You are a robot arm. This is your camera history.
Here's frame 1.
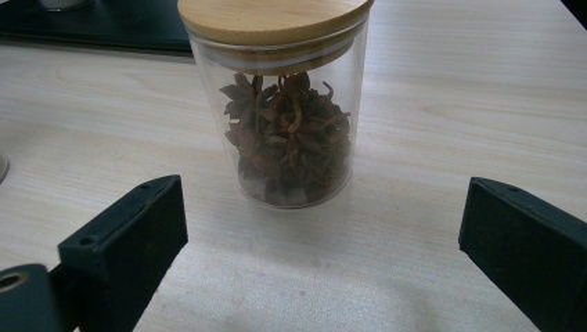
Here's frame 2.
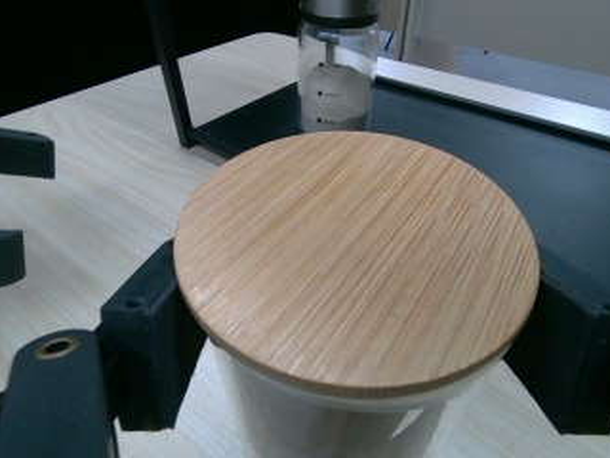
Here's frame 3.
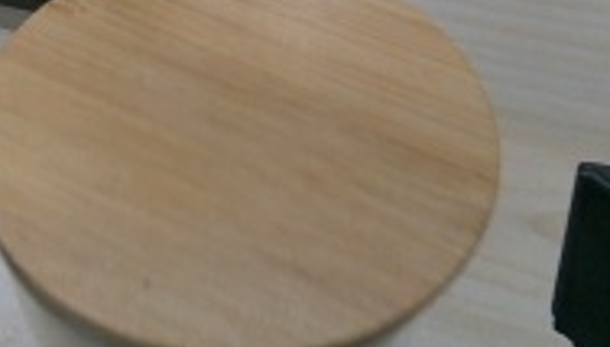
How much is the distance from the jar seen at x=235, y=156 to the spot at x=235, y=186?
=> It's about 4 millimeters.
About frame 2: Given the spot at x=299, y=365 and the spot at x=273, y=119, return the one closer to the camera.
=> The spot at x=299, y=365 is nearer the lens.
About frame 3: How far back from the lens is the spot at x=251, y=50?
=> Roughly 99 millimeters from the viewpoint.
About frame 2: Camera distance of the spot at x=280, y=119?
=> About 365 millimeters.
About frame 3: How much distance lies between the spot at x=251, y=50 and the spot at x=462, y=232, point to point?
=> Around 37 millimeters, point to point.
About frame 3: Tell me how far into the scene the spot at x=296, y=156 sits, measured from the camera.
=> Roughly 88 millimeters from the viewpoint.
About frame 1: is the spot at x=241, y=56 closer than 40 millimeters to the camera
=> no
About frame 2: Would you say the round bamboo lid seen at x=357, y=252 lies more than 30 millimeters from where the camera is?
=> yes
